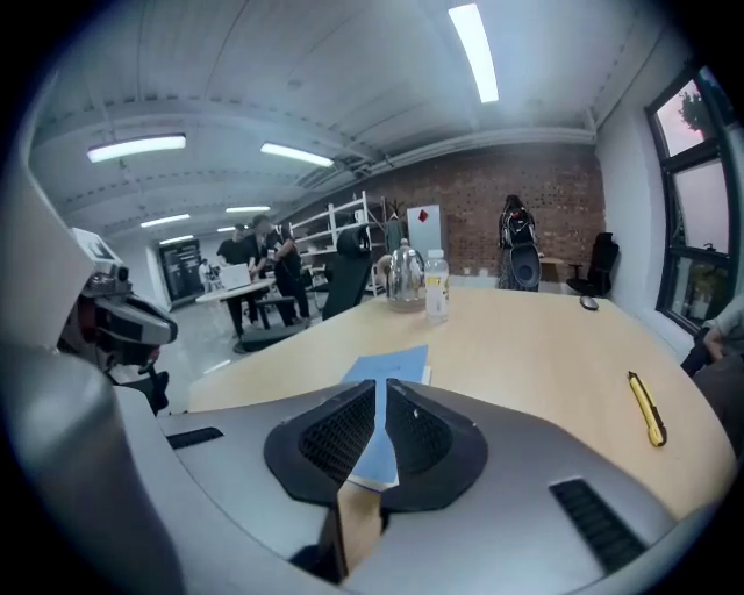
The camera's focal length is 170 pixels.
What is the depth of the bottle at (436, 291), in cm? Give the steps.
Actual size ≈ 19.7 cm
Edge pixels: (436, 249), (436, 322)
Apparent size = 322 − 249 = 73 px
Depth = focal length × actual size / apparent size = 170 × 19.7 / 73 = 45.9 cm
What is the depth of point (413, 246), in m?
2.618
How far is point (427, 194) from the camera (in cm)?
274.7
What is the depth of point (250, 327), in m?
2.228
